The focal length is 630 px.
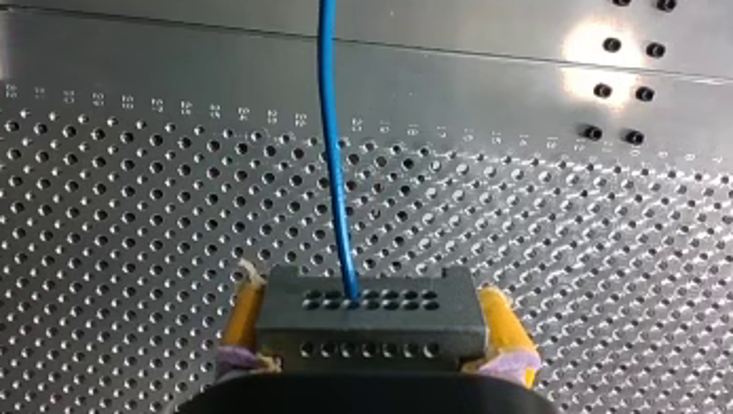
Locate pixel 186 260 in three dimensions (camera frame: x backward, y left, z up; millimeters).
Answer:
(-478, 135, -41)

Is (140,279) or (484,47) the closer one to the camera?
(484,47)

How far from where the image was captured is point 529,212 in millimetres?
473

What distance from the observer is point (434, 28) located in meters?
0.431

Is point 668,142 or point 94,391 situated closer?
point 668,142

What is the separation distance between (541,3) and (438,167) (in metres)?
0.131

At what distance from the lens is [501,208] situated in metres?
0.472

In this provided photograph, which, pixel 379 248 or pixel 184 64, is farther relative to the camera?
pixel 379 248

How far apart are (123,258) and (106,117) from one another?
0.106m

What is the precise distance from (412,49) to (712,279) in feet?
0.961

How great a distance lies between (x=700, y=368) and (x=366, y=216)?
0.986ft

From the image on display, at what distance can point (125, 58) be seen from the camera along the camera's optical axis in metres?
0.434

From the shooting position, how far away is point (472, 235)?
0.478m

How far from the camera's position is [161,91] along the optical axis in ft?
1.447

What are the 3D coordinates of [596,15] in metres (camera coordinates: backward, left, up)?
(-0.431, -0.155, 0.129)

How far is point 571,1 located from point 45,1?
1.145 ft

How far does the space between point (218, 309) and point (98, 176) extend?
0.435 feet

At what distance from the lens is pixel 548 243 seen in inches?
19.03

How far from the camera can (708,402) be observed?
0.528 meters

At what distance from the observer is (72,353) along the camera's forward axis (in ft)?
1.642

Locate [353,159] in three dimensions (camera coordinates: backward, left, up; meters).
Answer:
(-0.462, 0.009, 0.035)
